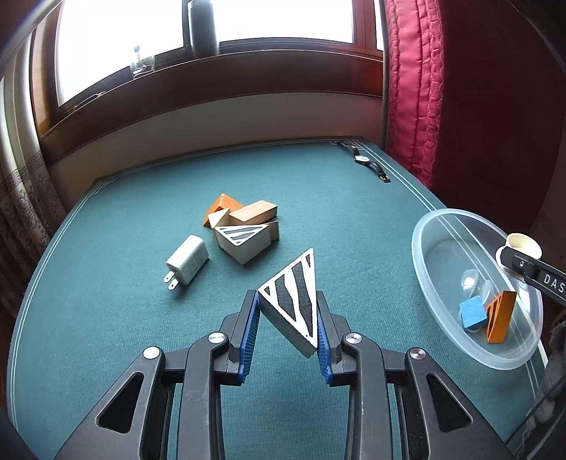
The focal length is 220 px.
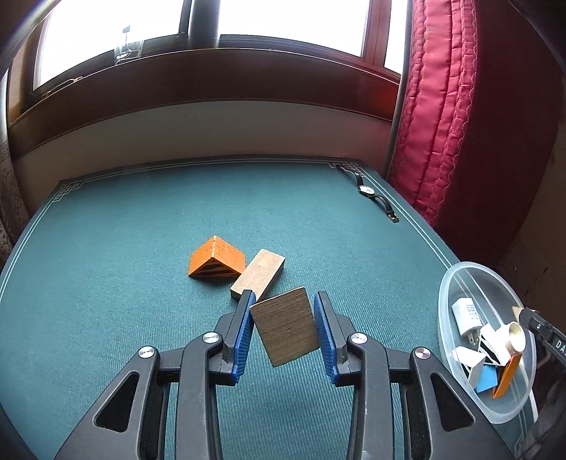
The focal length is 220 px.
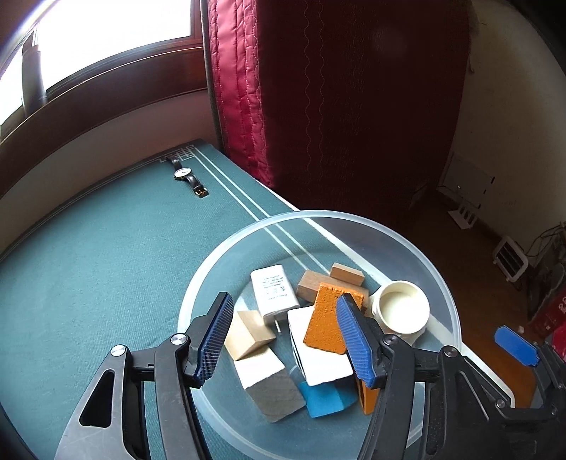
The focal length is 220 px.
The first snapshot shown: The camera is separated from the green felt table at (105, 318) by 0.166 m.
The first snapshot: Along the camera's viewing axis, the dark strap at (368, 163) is 0.383 m out.
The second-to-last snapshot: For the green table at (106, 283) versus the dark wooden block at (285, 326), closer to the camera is the dark wooden block.
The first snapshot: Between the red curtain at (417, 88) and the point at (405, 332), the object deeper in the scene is the red curtain at (417, 88).
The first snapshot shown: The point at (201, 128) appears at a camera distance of 0.442 m.
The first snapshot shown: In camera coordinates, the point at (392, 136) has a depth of 0.419 m.
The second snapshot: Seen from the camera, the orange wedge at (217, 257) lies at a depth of 0.188 m.
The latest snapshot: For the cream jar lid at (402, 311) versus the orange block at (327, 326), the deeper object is the cream jar lid.
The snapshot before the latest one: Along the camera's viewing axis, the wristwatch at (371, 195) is 0.360 m out.
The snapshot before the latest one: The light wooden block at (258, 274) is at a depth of 0.196 m.
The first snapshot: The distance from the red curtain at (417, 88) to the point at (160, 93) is 0.544 m.
